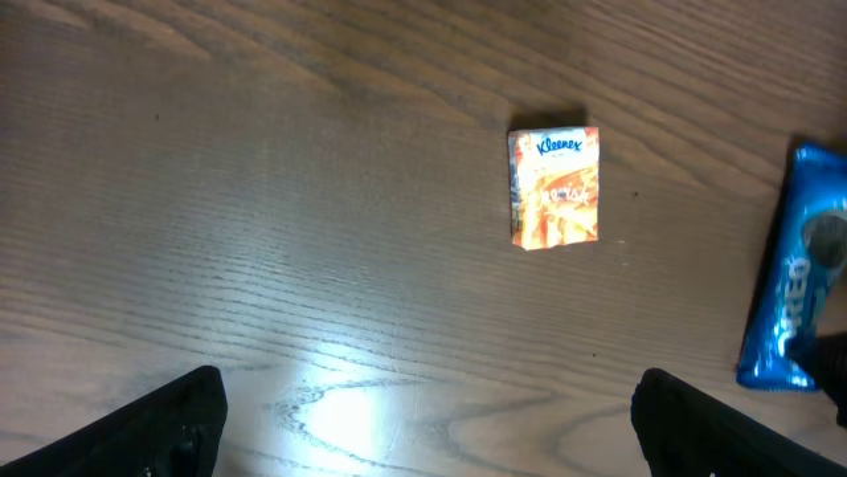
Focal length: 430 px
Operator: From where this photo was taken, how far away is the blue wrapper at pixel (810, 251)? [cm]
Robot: 33.0
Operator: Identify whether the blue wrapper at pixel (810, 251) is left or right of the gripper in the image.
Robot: right
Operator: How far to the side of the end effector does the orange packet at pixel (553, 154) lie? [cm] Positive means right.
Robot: 7.8
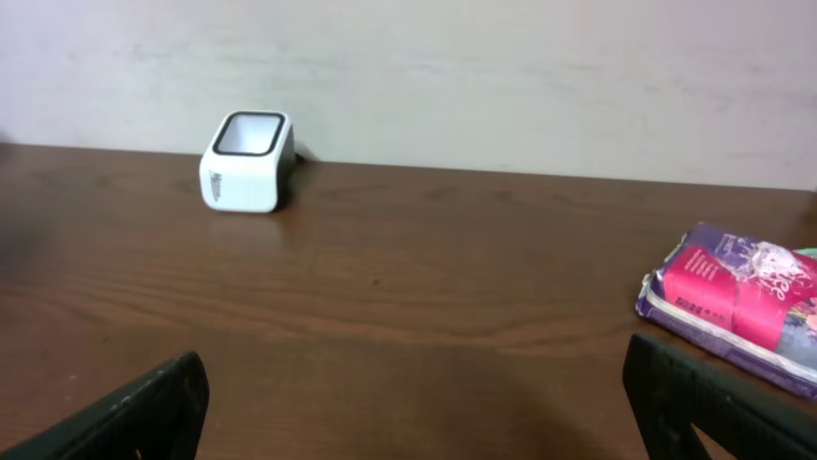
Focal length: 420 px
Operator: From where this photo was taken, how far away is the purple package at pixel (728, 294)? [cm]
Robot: 30.7
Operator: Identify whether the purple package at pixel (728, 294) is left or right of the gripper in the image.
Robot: right
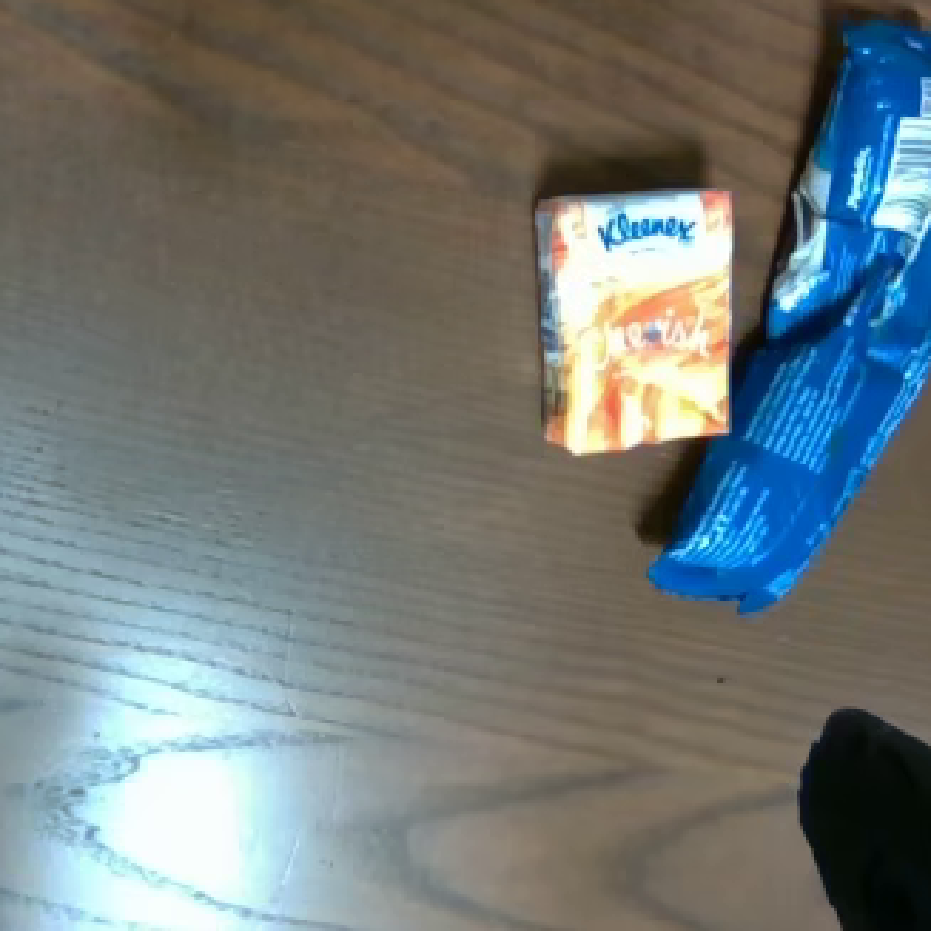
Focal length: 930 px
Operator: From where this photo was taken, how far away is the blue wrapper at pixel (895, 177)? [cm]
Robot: 27.2
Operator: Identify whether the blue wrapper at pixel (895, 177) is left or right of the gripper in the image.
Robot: right
